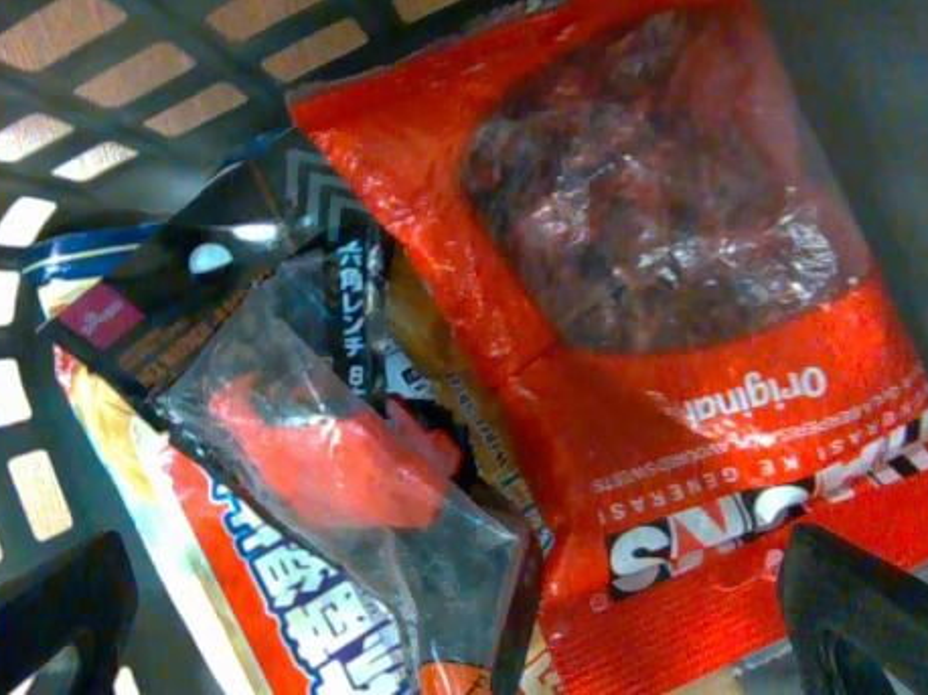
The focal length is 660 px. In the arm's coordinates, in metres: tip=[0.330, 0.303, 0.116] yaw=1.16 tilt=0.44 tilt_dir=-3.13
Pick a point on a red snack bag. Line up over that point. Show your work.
Red snack bag: at (578, 157)
Going straight down, the gripper lands at: (505, 464)
Gap right in the picture ≈ 0.015 m
Gap up in the picture ≈ 0.069 m
Picture right, in the arm's axes = (cos(yaw), sin(yaw)) = (cos(1.16), sin(1.16)) = (0.399, 0.917)
Picture up, in the arm's axes = (-sin(yaw), cos(yaw)) = (-0.917, 0.399)
Move = gap right × picture right + gap up × picture up = 0.015 × (0.399, 0.917) + 0.069 × (-0.917, 0.399) = (-0.057, 0.041) m
New position = tip + move = (0.330, 0.303) + (-0.057, 0.041) = (0.273, 0.344) m
Length of the move = √((-0.057)² + 0.041²) = 0.070 m
Already lined up (within 0.02 m)? 0.070 ≥ 0.02, so no
